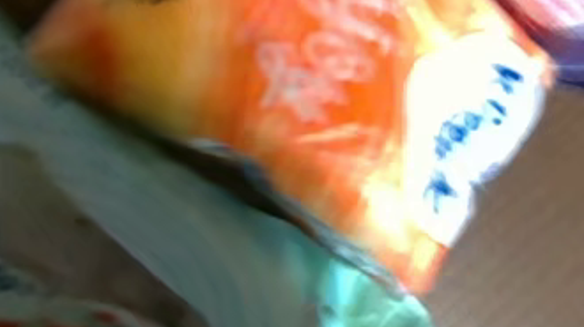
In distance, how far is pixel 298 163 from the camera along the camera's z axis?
0.075 m

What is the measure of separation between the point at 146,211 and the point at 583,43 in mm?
66

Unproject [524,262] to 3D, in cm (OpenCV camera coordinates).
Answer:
(5.6, 2.4, 14.3)

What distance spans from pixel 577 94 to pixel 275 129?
0.314ft

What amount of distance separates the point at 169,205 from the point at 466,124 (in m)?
0.044

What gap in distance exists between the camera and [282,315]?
8.2cm

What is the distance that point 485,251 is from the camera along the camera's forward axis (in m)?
0.138

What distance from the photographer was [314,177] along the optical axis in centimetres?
7.7

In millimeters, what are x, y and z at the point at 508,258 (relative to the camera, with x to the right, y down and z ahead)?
(51, 23, 141)

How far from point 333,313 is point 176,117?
0.040 metres

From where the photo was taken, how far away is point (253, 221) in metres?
0.083

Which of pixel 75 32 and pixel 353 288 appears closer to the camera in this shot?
pixel 75 32

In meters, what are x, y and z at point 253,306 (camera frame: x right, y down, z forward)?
(-0.006, 0.020, 0.081)

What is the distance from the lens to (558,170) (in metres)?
0.141

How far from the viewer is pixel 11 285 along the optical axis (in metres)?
0.083

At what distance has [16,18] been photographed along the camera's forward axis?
9.7 cm

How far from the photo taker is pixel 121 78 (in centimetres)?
6.9

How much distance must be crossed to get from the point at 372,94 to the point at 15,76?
0.049 m
